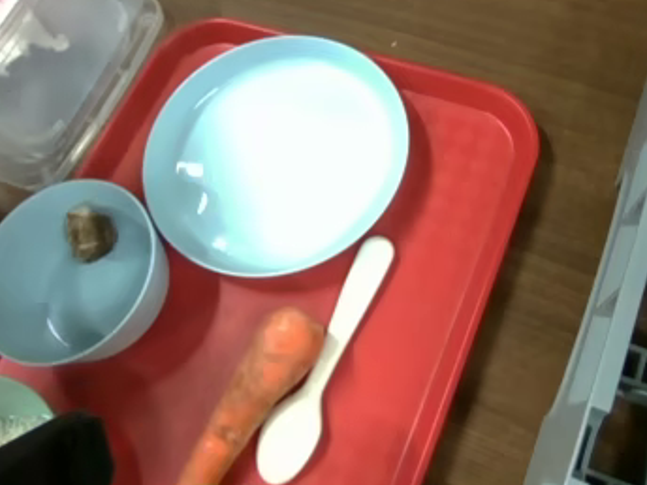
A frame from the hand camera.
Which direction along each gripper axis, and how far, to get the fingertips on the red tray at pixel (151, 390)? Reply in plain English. You'd move 0.142 meters left, 0.182 meters down and 0.226 meters forward.
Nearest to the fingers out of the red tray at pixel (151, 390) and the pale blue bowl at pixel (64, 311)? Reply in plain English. Closest is the red tray.
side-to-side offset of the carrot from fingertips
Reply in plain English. Probably 0.050 meters left.
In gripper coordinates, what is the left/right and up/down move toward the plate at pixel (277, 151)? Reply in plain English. The sideways and vertical offset from the gripper's axis to the plate at pixel (277, 151) is 0.072 meters left and 0.063 meters down.
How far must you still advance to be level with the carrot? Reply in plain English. 0.208 meters from the fingertips.
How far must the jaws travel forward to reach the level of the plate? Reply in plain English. 0.336 meters or so.
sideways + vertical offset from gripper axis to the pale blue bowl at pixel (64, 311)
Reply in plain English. You'd move 0.210 meters left and 0.153 meters down.
